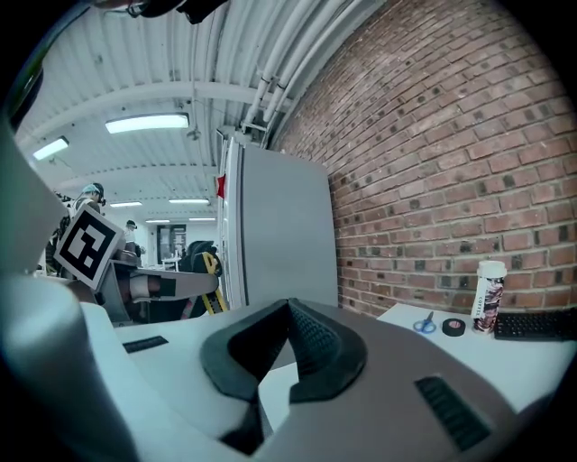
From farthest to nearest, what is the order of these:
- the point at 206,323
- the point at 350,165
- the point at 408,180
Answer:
the point at 350,165 → the point at 408,180 → the point at 206,323

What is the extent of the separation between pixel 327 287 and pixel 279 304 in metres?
0.638

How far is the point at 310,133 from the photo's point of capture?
98.5cm

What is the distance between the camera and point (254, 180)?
548 millimetres

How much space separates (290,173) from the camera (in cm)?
63.6

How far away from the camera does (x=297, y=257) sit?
0.599 metres

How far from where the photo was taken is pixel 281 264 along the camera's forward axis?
1.836 feet

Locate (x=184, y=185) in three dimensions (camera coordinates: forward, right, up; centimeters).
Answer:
(302.7, -282.1, 124.0)

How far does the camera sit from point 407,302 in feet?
1.346

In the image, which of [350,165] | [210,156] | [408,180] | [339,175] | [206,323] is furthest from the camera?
[210,156]

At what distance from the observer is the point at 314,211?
0.673 metres

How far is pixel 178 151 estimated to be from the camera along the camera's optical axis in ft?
6.425

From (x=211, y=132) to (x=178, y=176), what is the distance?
1714mm

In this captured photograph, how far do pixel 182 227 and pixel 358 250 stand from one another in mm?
4889

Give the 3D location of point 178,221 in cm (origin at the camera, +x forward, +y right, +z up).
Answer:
(351.8, -340.0, 31.0)

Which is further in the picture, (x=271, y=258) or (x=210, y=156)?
(x=210, y=156)

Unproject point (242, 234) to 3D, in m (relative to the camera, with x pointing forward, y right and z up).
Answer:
(0.503, -0.177, -0.010)

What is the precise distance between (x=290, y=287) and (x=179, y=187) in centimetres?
419.0

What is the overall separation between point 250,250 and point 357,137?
78.2 centimetres

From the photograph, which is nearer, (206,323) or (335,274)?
(206,323)

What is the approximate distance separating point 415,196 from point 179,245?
514.6 cm

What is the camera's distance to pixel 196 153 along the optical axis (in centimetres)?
216.0

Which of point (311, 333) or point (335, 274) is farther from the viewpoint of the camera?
point (335, 274)
